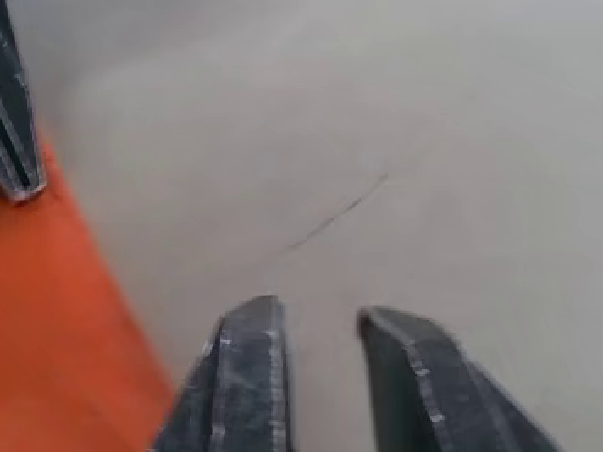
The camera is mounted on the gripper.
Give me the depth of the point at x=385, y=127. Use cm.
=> 15.7 cm
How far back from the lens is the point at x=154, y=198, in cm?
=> 13.7 cm
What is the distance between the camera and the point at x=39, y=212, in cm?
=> 12.6 cm
